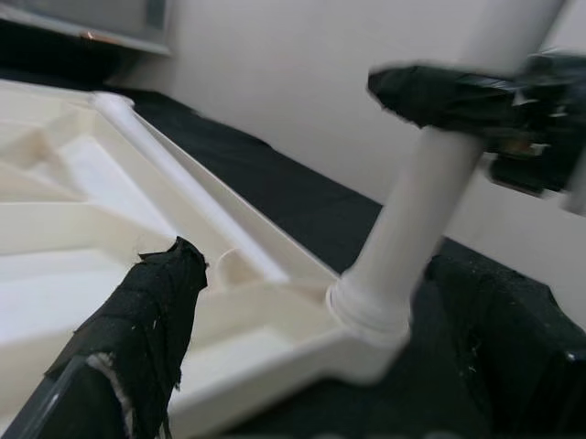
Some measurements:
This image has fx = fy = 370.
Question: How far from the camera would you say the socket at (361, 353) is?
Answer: I'd estimate 21.1 cm.

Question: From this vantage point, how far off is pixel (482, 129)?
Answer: Roughly 16.3 cm.

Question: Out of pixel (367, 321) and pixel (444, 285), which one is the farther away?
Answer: Looks like pixel (367, 321).

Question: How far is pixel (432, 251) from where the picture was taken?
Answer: Maybe 20.3 cm.

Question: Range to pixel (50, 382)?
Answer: About 5.4 cm.

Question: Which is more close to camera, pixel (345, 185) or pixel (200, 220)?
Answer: pixel (200, 220)

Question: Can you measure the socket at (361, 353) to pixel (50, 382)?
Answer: Around 18.1 cm.

